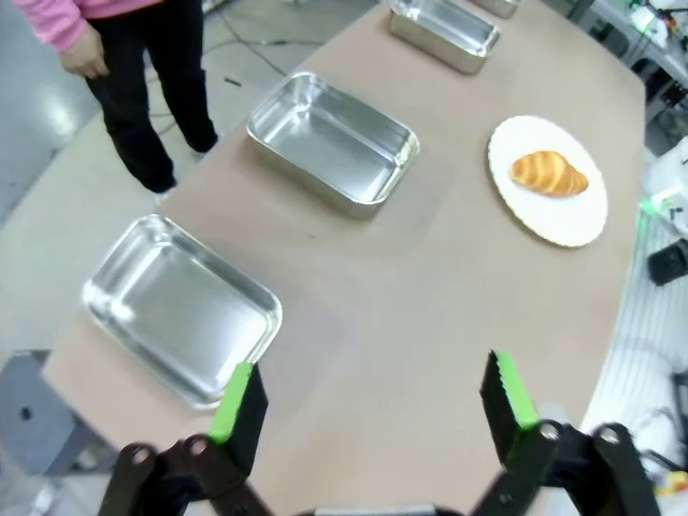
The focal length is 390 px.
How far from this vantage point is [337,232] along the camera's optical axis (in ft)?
1.464

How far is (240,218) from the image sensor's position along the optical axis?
432 millimetres

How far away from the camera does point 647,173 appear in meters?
0.740

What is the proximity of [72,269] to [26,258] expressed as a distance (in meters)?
0.252

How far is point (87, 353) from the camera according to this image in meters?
0.349

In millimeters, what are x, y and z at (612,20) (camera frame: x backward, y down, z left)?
(-1135, -1035, -1144)

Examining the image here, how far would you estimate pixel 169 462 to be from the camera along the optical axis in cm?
9.2

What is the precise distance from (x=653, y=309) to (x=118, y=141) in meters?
1.445

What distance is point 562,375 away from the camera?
0.434 meters

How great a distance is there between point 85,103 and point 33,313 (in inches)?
38.26

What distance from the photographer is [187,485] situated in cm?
9.0

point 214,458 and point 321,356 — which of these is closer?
point 214,458

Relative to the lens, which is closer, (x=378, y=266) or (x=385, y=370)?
(x=385, y=370)

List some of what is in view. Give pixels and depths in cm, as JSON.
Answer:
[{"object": "bread", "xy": [548, 173], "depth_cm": 48.3}, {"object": "outer pan", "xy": [184, 306], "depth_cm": 39.1}]

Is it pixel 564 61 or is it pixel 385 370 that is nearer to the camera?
pixel 385 370

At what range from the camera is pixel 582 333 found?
1.504ft

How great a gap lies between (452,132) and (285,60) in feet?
4.714

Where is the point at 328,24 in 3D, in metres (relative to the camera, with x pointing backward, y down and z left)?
(-1.781, -1.256, 0.080)
